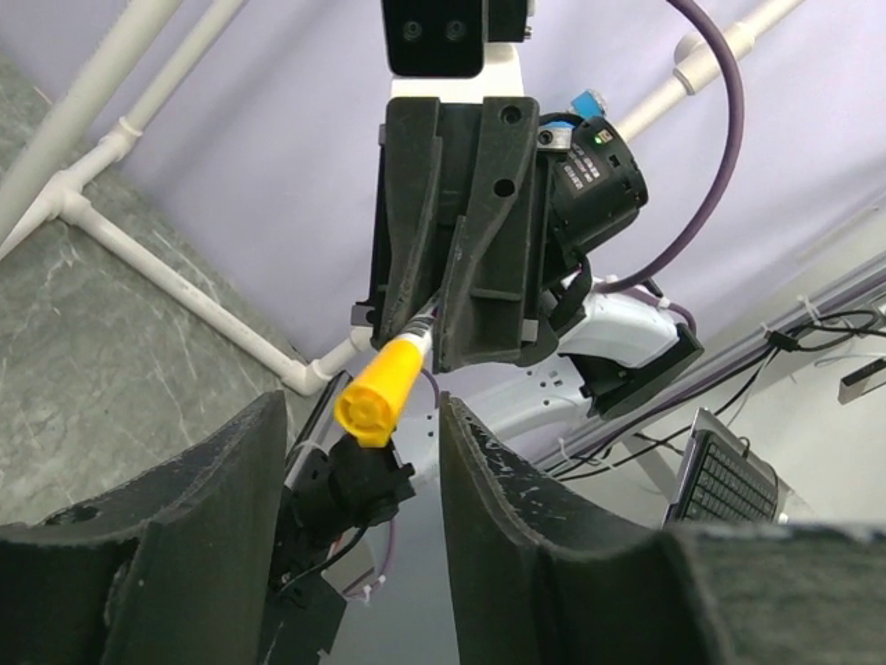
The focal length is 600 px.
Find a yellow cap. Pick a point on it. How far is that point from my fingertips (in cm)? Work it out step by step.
Where the fingertips would meet: pixel (362, 406), depth ≈ 14.9 cm
Yellow cap: pixel (370, 402), depth ≈ 11.3 cm
Forward = object depth - fingertip depth = 11.3 - 14.9 = -3.6 cm
Right of the fingertips ≈ 0.3 cm
Down from the fingertips ≈ -0.5 cm
Total distance = √(forward² + right² + down²) = √((-3.6)² + 0.3² + (-0.5)²) = 3.6 cm
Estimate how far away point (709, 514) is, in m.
0.73
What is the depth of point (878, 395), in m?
0.99
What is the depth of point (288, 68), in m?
0.75
